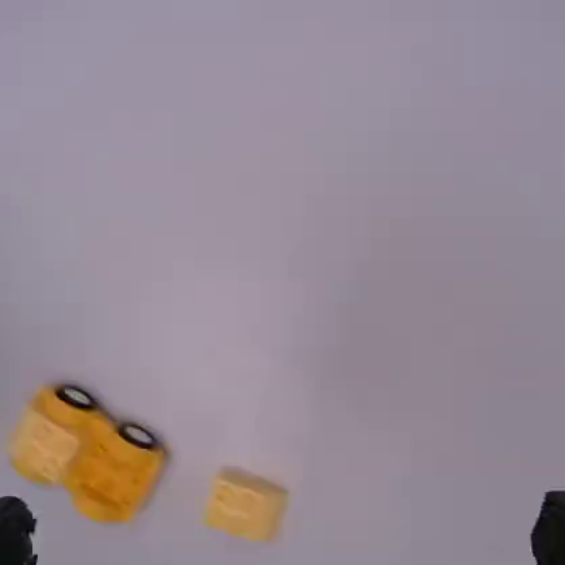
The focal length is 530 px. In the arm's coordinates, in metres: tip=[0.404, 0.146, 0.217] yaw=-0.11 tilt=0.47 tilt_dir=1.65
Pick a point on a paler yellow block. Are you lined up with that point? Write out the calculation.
Paler yellow block: at (246, 506)
Going straight down, the gripper lands at: (324, 385)
Offset right in the image ~ -0.049 m
Offset up in the image ~ -0.076 m
Image right, in the arm's axes = (cos(yaw), sin(yaw)) = (cos(-0.11), sin(-0.11)) = (0.994, -0.110)
Image up, in the arm's axes = (-sin(yaw), cos(yaw)) = (0.110, 0.994)
Move = offset right * image right + offset up * image up = -0.049 * (0.994, -0.110) + (-0.076) * (0.110, 0.994) = (-0.057, -0.070) m
Goal = tip + move = (0.404, 0.146) + (-0.057, -0.070) = (0.347, 0.076) m
Distance to move = sqrt((-0.057)**2 + (-0.070)**2) = 0.090 m
Lined up (within 0.02 m)? 0.090 >= 0.02, so no
